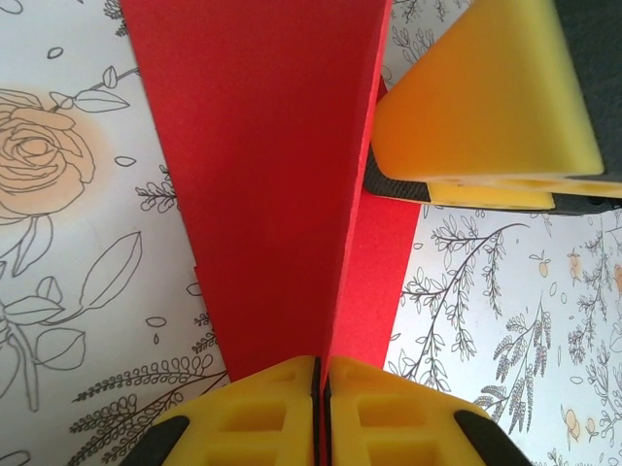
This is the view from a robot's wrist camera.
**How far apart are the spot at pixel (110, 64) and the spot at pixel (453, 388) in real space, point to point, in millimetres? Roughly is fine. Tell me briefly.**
Estimated: 153mm.

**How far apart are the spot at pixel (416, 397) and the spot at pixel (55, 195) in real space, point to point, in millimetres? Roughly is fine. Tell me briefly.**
Estimated: 87mm.

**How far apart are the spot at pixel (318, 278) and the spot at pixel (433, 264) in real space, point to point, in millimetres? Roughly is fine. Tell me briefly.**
Estimated: 65mm.

